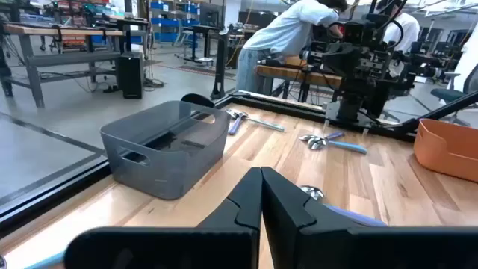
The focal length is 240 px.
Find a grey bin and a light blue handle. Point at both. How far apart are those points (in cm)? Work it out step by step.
Grey bin: at (165, 142), depth ~ 48.7 cm
Light blue handle: at (355, 148), depth ~ 56.2 cm
Difference in the image plane ~ 42.0 cm
Depth difference = 56.2 - 48.7 = 7.5 cm
Straight-line distance = sqrt(difference in the image plane**2 + depth difference**2) = sqrt(42.0**2 + 7.5**2) = 42.7 cm
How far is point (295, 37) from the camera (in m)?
1.808
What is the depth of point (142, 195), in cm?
34.6
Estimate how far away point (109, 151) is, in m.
0.340
